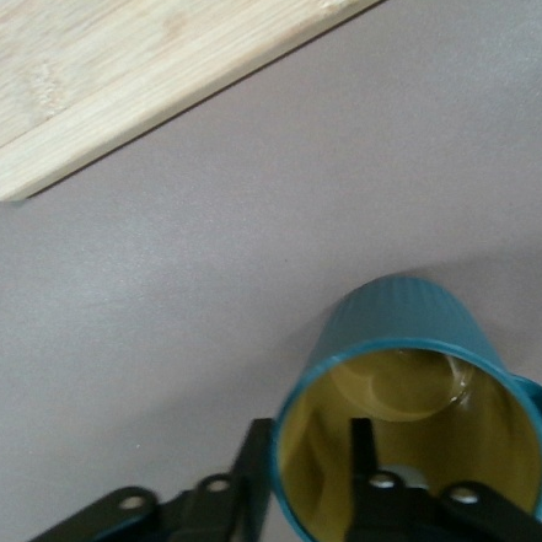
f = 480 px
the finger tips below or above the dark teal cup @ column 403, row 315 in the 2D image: Below.
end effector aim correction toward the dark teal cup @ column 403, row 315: Right by 31 mm and up by 45 mm.
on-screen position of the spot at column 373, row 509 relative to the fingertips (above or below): Below.
